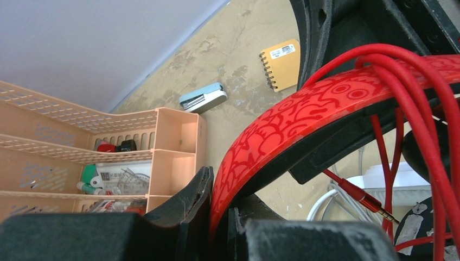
Listing them right to left as the camera sees them, which should I name first, the yellow spiral notebook at x=280, y=57 or the blue-and-white stapler at x=205, y=98?
=> the yellow spiral notebook
If something is placed just right of the blue-and-white stapler at x=205, y=98 in the picture, is it on the side of the blue-and-white stapler at x=205, y=98 that faces the yellow spiral notebook at x=280, y=57?
=> yes
